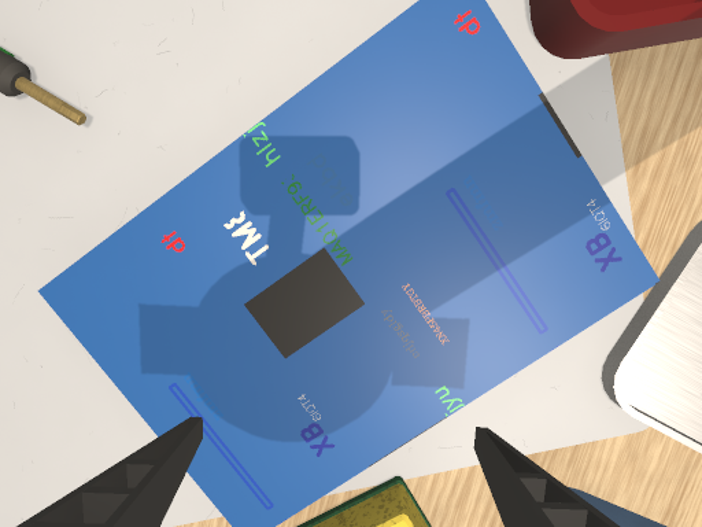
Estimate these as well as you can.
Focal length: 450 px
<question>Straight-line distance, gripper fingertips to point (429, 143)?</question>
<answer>12.9 centimetres</answer>
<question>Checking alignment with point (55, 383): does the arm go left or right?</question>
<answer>Left</answer>
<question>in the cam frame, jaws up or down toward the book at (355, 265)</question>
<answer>Up</answer>
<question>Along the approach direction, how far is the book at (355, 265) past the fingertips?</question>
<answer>8.6 centimetres</answer>
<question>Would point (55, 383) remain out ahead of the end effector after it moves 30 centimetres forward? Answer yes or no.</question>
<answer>No</answer>
